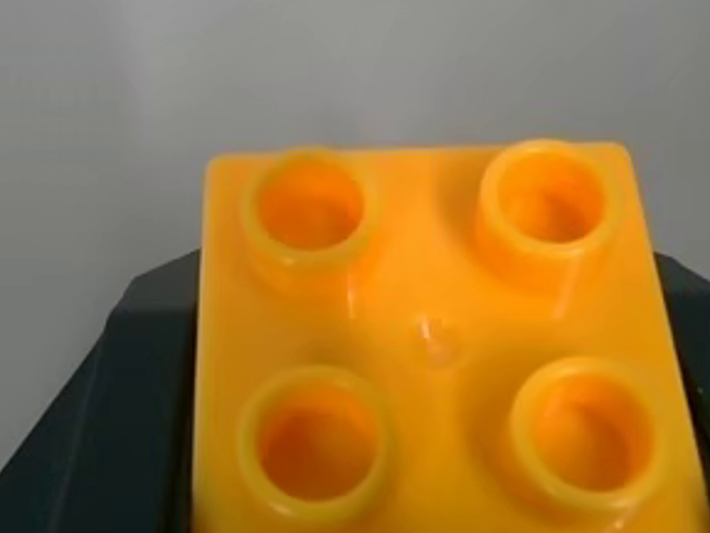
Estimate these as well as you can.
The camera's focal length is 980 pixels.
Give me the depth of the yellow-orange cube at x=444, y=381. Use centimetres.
6.7 centimetres
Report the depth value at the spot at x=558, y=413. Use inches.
2.6 inches
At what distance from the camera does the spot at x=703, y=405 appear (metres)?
0.070 metres
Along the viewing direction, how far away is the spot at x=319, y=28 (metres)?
0.118 metres
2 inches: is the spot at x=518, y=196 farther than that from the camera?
yes
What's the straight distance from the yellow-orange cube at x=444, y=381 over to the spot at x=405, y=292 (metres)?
0.007 metres
